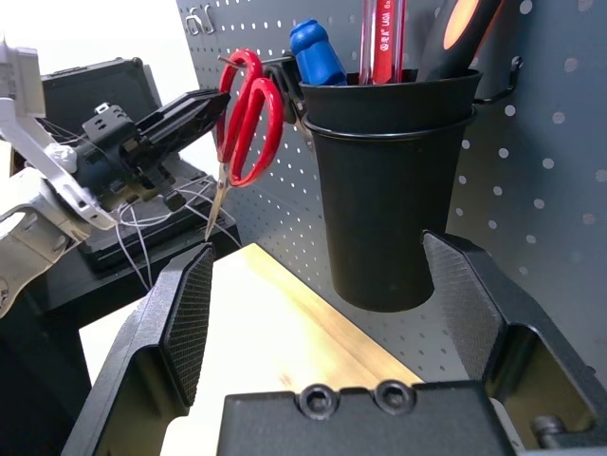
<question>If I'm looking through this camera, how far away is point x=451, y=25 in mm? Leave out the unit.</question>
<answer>157</answer>
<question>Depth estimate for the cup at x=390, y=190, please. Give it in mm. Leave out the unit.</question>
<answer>161</answer>
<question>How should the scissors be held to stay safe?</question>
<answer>By the handles, away from the blades.</answer>
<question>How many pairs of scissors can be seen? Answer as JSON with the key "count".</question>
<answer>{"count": 1}</answer>
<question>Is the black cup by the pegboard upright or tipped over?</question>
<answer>The black cup is upright.</answer>
